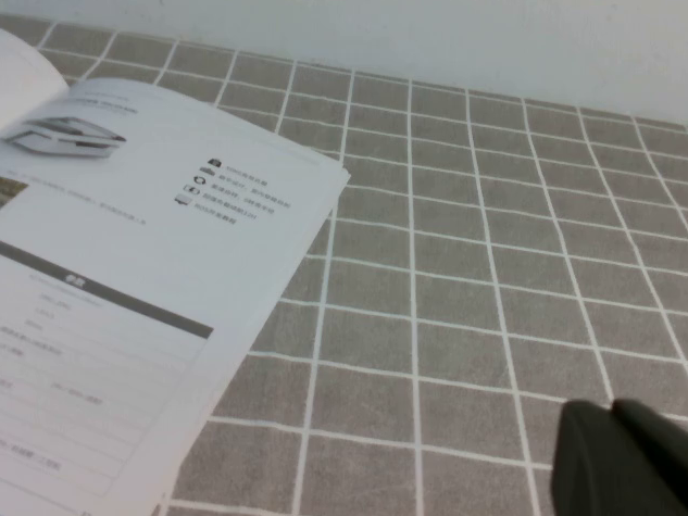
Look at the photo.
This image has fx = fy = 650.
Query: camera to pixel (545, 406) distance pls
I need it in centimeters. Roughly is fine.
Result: 31 cm
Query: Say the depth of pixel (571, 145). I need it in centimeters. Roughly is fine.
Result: 53 cm
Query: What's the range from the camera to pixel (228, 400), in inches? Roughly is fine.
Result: 11 in
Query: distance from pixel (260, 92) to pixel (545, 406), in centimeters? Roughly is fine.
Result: 33 cm
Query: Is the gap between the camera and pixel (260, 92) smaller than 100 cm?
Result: Yes
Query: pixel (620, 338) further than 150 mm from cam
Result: Yes
